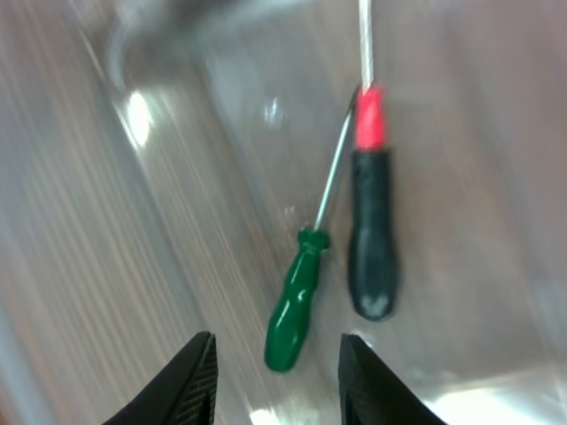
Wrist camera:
How far into the scene is the green screwdriver seen at [288, 322], counting from the camera?
Approximately 7.4 inches.
In the left-right direction, how far is the green screwdriver seen at [288, 322] from the fingers?
Right by 0.2 inches.
